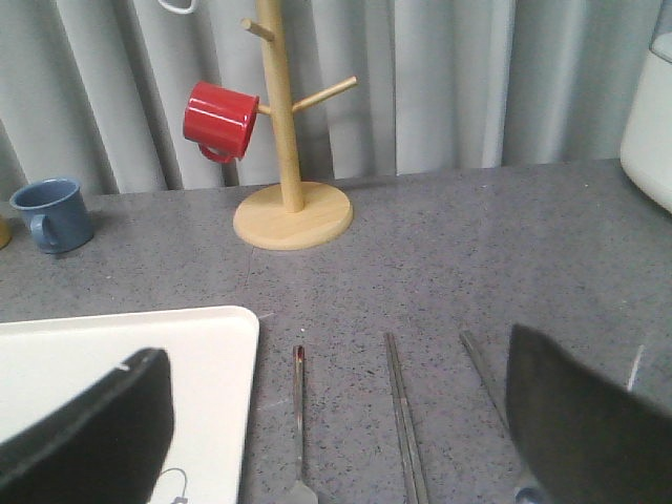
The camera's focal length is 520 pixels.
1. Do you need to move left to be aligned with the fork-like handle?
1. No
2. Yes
2
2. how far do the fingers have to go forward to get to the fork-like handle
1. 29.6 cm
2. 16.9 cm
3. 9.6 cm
1
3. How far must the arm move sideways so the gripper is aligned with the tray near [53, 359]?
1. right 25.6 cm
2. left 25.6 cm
2
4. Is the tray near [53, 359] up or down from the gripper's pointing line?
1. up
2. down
2
